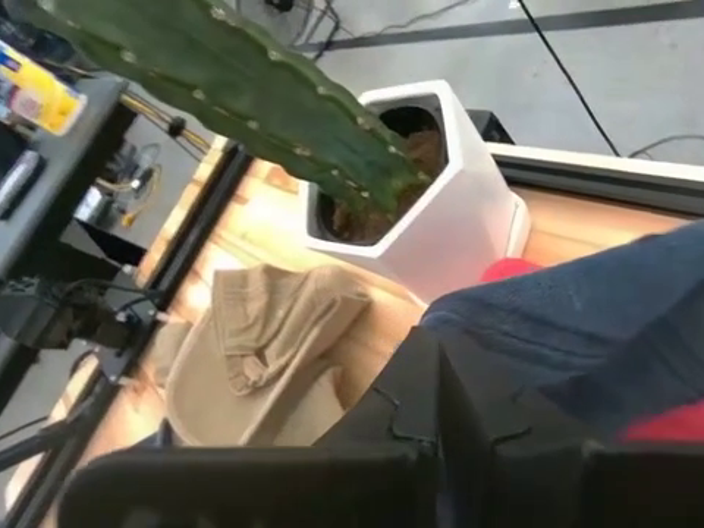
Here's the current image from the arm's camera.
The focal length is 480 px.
Operator: Could you estimate how far pixel (508, 60) is from the camera?
[A] 0.84 metres
[B] 8.31 metres
[C] 3.87 metres
[D] 1.80 metres
Robot: [D]
Operator: How much larger is the depth of pixel (558, 25) than that of pixel (41, 346)?
[A] 7.30 metres
[B] 3.79 metres
[C] 1.03 metres
[D] 1.97 metres
Robot: [C]
Operator: How far off is pixel (34, 166) from whoever took this picture?
[A] 1.09 metres
[B] 0.27 metres
[C] 0.54 metres
Robot: [A]
Operator: What distance is there between pixel (558, 25) and pixel (508, 60)?
[A] 0.45 metres
[B] 0.21 metres
Robot: [B]
Operator: What is the Euclidean distance between pixel (135, 423) and pixel (41, 346)?
[A] 0.08 metres
[B] 0.16 metres
[C] 0.30 metres
[D] 0.56 metres
Robot: [B]
Operator: Estimate the distance between the camera and pixel (585, 144).
[A] 1.42 metres
[B] 2.97 metres
[C] 6.22 metres
[D] 0.68 metres
Robot: [A]
Operator: Which is farther from the spot the photo was taken from, pixel (135, 423) or pixel (154, 175)?
[A] pixel (154, 175)
[B] pixel (135, 423)
Robot: [A]
